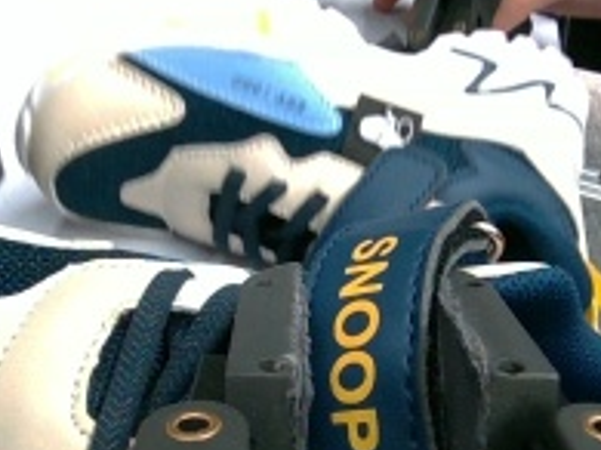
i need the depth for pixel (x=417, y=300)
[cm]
9.1 cm
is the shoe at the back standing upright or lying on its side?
lying on its side
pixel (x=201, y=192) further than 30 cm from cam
No
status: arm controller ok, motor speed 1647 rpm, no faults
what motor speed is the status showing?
the motor speed is 1647 rpm.
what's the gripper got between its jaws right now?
it has a navy strap with yellow lettering between its jaws.
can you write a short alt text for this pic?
a close-up of a dark gripper at work on a pair of navy, cream and white sneakers.
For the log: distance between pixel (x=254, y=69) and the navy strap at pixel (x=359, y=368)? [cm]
15.1 cm
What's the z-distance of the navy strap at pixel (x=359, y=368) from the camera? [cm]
8.7 cm
